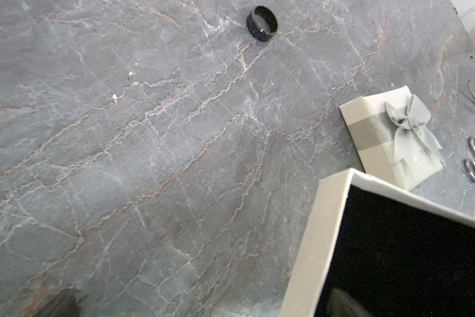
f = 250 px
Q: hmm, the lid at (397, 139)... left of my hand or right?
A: Right.
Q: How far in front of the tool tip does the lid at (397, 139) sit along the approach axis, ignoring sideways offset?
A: 10.6 centimeters.
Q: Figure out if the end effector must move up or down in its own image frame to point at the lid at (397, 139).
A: Up.
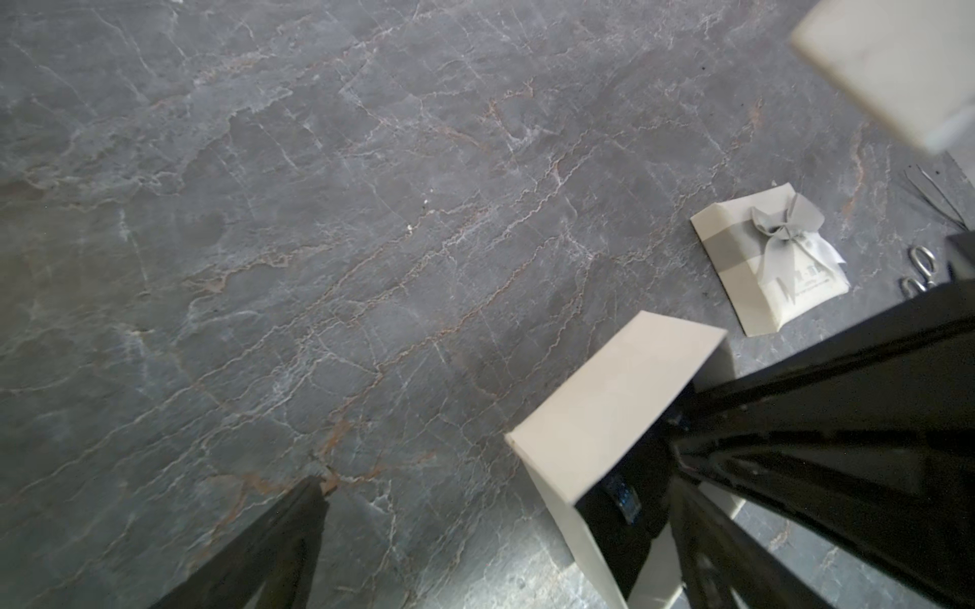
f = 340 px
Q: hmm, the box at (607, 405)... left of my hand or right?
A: Right.
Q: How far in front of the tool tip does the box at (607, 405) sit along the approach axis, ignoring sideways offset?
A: 1.7 centimeters.
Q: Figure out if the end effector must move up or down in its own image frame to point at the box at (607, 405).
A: Up.
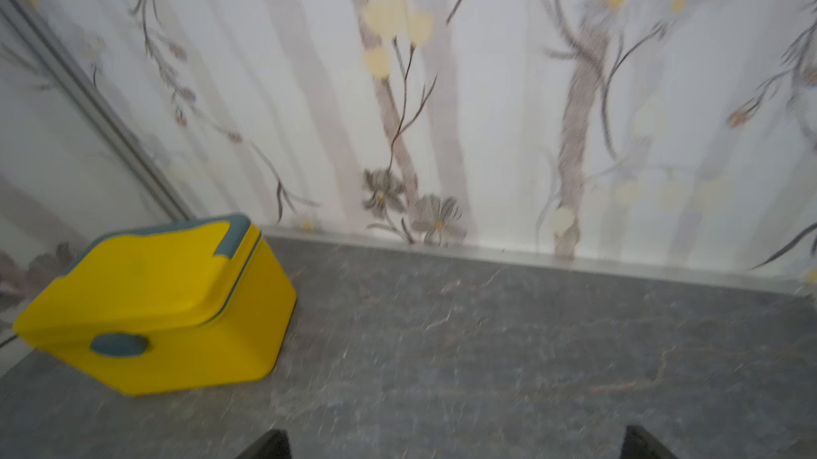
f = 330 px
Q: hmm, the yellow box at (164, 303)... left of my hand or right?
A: Left.
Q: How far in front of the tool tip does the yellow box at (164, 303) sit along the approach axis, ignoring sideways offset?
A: 23.2 centimeters.
